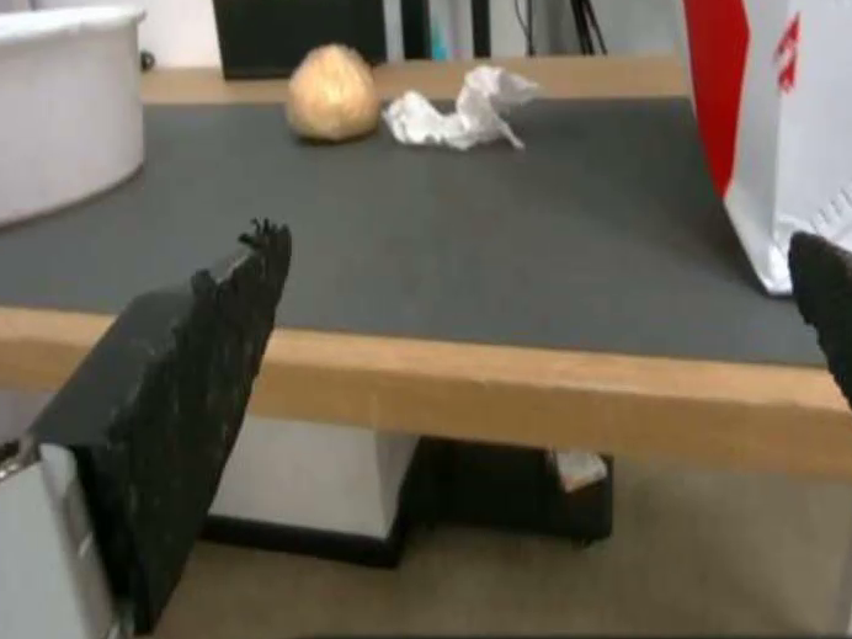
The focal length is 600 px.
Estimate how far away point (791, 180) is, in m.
0.254
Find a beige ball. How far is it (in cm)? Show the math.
Pixel: (333, 106)
Endpoints: (286, 105), (373, 83)
Apparent size = sqrt((373 - 286)^2 + (105 - 83)^2) = 90 px
True size ≈ 7.5 cm
Depth = focal length * true size / apparent size = 600 * 7.5 / 90 = 50.0 cm
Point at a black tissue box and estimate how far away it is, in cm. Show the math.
Pixel: (267, 26)
Endpoints: (218, 34), (384, 21)
Apparent size = sqrt((384 - 218)^2 + (34 - 21)^2) = 167 px
True size ≈ 23.2 cm
Depth = focal length * true size / apparent size = 600 * 23.2 / 167 = 83.4 cm
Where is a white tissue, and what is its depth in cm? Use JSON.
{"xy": [493, 90], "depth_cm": 48.1}
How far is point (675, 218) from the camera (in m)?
0.350
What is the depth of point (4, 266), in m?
0.359
